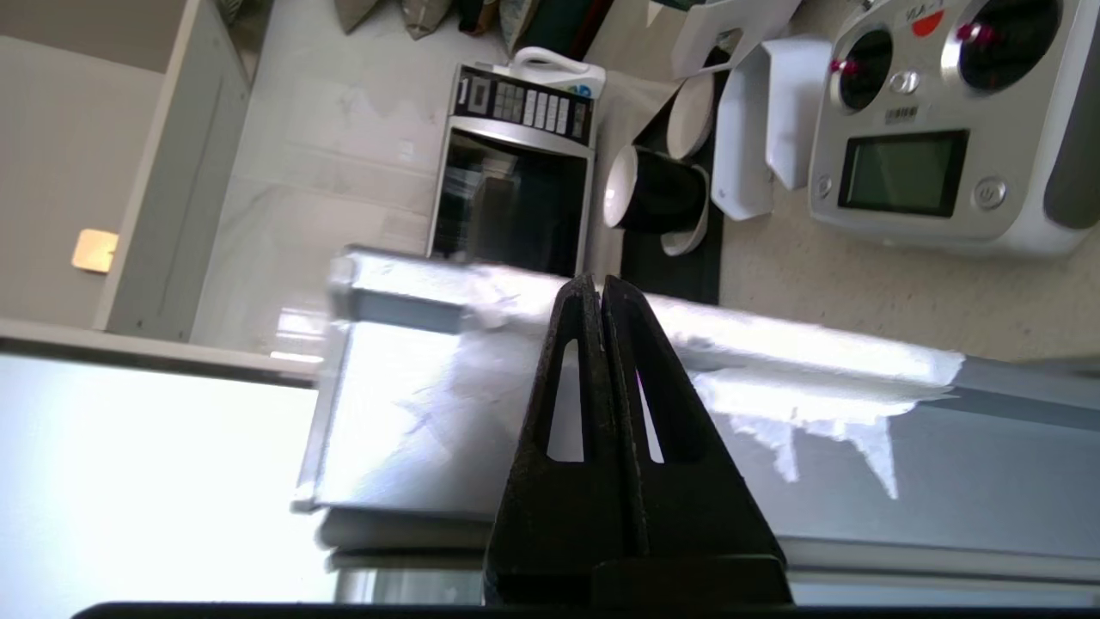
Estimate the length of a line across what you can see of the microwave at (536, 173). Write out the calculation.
Real size ~ 27.3 cm
Edge pixels: (440, 160), (592, 182)
Apparent size = sqrt((592 - 440)**2 + (182 - 160)**2) = 154 px
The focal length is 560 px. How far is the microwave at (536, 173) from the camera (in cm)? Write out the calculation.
Distance from the camera = focal length * real size / apparent size = 560 * 27.3 / 154 = 99.3 cm
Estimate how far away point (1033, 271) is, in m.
0.28
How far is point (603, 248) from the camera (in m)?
0.98
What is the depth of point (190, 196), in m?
1.09
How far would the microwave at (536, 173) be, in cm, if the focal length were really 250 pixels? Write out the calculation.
Distance from the camera = focal length * real size / apparent size = 250 * 27.3 / 154 = 44.3 cm
